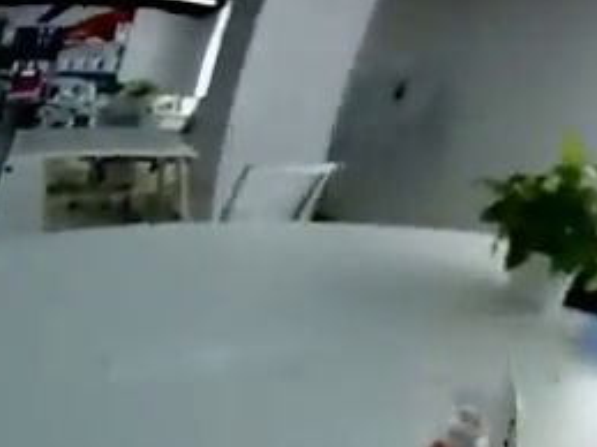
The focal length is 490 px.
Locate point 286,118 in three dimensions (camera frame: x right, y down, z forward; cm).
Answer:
(-10.2, -61.8, 288.8)

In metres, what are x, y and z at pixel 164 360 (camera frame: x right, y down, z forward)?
(-0.176, 0.154, 0.586)

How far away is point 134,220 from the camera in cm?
367.6

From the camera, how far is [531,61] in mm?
2475

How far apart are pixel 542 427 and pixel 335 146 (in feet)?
10.874

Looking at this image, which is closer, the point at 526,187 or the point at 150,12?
the point at 526,187

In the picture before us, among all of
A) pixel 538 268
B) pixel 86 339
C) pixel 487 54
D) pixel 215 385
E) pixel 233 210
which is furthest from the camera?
pixel 487 54

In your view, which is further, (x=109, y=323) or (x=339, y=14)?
(x=339, y=14)

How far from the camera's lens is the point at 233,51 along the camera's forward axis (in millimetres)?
2745

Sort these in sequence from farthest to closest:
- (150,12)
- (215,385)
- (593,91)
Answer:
(150,12)
(593,91)
(215,385)

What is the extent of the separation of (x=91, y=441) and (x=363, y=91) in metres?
3.382

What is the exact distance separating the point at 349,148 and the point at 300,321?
9.715 feet

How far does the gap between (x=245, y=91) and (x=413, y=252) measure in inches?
71.05

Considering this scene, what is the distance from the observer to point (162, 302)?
0.738m

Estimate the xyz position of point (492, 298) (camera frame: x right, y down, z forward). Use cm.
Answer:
(41.7, 15.8, 98.3)

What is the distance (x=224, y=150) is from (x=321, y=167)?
4.632 feet

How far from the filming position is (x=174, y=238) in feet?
3.473

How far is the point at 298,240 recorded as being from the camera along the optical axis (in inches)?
45.64

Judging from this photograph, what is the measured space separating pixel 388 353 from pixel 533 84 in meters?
2.320

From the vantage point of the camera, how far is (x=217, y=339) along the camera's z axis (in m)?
0.651

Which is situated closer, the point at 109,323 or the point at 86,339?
the point at 86,339

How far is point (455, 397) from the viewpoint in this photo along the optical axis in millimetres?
571

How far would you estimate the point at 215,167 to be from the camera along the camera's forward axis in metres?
2.813
